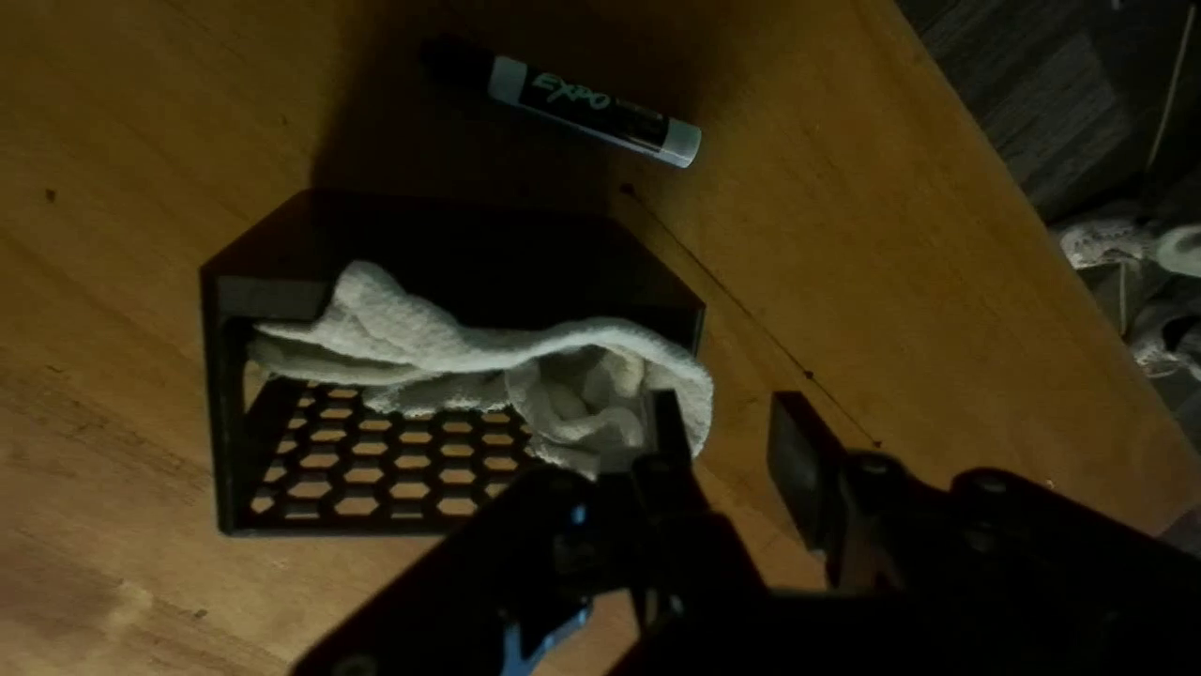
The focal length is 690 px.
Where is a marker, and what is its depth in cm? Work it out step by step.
Pixel: (527, 87)
Opposite edges: (421, 48), (696, 150)
Size in the image = sqrt((696 - 421)^2 + (150 - 48)^2) = 293 px
Real size ≈ 12.1 cm
Distance = focal length * real size / size in the image = 690 * 12.1 / 293 = 28.5 cm
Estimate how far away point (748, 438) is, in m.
0.38
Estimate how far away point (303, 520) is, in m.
0.20
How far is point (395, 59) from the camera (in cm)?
28.1
